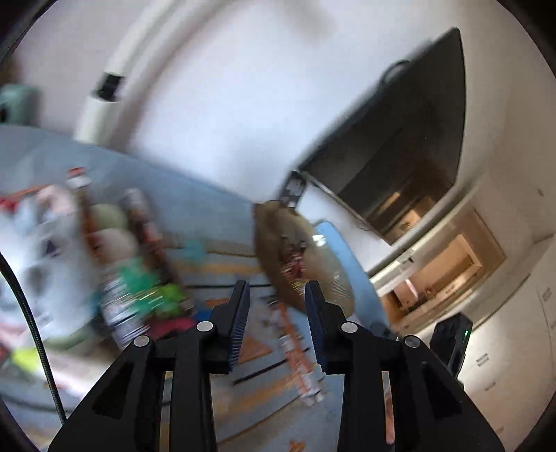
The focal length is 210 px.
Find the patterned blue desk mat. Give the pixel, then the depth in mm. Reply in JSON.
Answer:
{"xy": [243, 375], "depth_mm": 210}

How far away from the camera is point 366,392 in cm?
4.5

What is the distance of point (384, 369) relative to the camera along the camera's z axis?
0.063 m

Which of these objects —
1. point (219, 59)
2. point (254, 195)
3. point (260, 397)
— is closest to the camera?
point (260, 397)

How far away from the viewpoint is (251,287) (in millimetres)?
327

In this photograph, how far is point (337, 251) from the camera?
64.5 centimetres

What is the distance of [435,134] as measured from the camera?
1.452 ft

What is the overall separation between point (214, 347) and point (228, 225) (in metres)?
0.321

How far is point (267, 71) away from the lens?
0.285 metres

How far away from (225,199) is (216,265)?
16.2 centimetres

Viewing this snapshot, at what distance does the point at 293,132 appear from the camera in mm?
407

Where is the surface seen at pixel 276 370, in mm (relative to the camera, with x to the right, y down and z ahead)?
(1, 186, 249)

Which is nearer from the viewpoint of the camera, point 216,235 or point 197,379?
point 197,379

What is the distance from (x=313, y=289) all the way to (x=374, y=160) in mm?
432

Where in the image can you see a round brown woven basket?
(306, 257)

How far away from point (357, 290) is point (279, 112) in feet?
1.652

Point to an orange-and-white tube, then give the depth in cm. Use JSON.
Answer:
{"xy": [298, 351], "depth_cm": 30.0}

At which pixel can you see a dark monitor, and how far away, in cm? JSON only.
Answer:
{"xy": [410, 138], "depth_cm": 41.7}

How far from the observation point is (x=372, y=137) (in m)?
0.369

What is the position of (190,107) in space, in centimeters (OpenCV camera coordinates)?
(-14.1, -20.6, 28.9)

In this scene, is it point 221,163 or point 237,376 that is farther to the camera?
point 221,163
